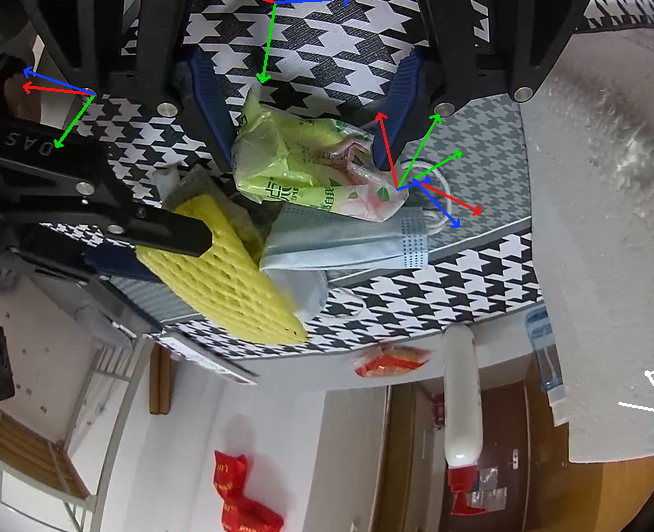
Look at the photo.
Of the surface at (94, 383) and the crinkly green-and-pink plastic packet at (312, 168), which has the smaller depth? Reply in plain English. The crinkly green-and-pink plastic packet at (312, 168) is closer.
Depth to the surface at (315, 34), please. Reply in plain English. Its depth is about 96 millimetres.
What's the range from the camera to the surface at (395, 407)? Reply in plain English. Somewhere near 2437 millimetres.
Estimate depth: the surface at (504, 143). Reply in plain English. I'd estimate 126 millimetres.
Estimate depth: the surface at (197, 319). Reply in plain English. Its depth is about 332 millimetres.
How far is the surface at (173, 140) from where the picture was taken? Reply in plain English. The surface at (173, 140) sits about 144 millimetres away.
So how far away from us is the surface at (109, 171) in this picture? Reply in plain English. Depth: 75 millimetres.
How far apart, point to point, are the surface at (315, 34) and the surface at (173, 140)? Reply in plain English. Roughly 105 millimetres.
